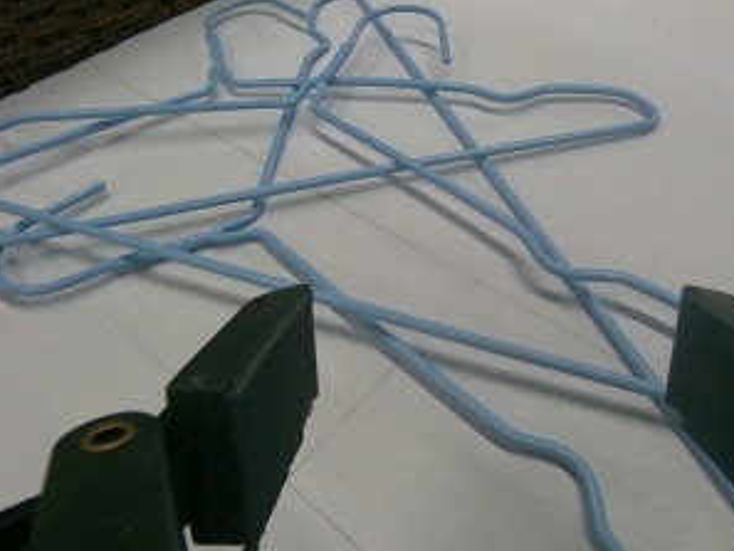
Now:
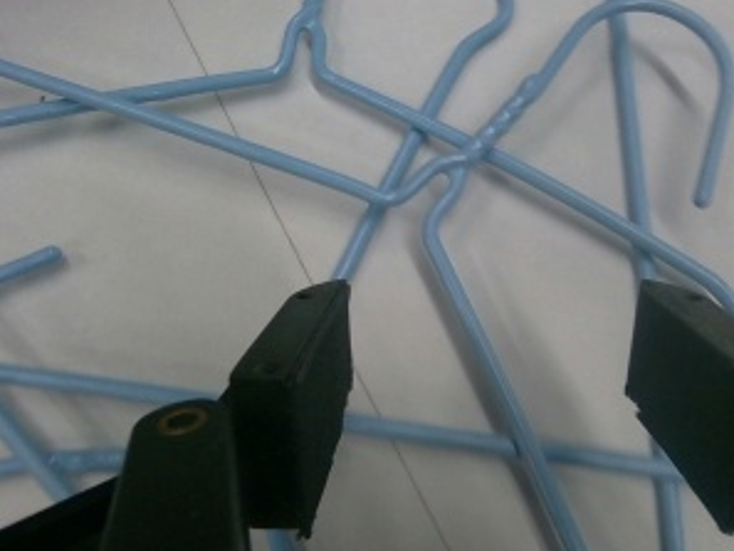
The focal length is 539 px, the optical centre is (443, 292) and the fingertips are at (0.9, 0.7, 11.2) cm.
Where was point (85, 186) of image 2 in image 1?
[109, 164]
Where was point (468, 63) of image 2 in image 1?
[314, 63]
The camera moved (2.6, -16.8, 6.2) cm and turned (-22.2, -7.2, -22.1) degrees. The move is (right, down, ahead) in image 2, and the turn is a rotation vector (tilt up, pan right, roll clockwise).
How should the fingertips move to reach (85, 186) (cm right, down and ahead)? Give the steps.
Same point in image 1: (109, 164)
Lens distortion: small
Without the rotation = (109, 164) rotated by (22.2, 7.2, 22.1) degrees = (256, -205)
Parallax in y = -205 − 186 = -391 px
Pixels from centre = -205 − 292 = -497 px
Depth = (focal length × move down − pixels from centre × move ahead) / parallax = (539 × (-16.8) − (-497) × 6.2) / (-391) = (-9055.2 − (-3081.4)) / (-391) = -5973.8 / (-391) = 15.3 cm
Right of the camera ≈ -10.3 cm
Down from the camera ≈ -3.1 cm
Offset = (right, down, depth) − fingertips = (-10.3, -3.1, 15.3) − (0.9, 0.7, 11.2) = (-11.2, -3.8, 4.1) cm
Would the fingertips close on that exact spot? no
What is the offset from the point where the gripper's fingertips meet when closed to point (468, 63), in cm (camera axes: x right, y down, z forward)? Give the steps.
Same point in image 1: (314, 63)
Lens distortion: small
Without the rotation = (314, 63) rotated by (22.2, 7.2, 22.1) degrees = (526, -272)
Parallax in y = -272 − 63 = -335 px
Pixels from centre = -272 − 292 = -564 px
Depth = (focal length × move down − pixels from centre × move ahead) / parallax = (539 × (-16.8) − (-564) × 6.2) / (-335) = (-9055.2 − (-3496.8)) / (-335) = -5558.4 / (-335) = 16.6 cm
Right of the camera = (x − centre x) × depth / focal length = (468 − 443) × 16.6 / 539 = 0.8 cm
Down from the camera = (y − centre y) × depth / focal length = (63 − 292) × 16.6 / 539 = -7.1 cm
Offset = (right, down, depth) − fingertips = (0.8, -7.1, 16.6) − (0.9, 0.7, 11.2) = (-0.1, -7.8, 5.4) cm
Would the fingertips close on that exact spot? no
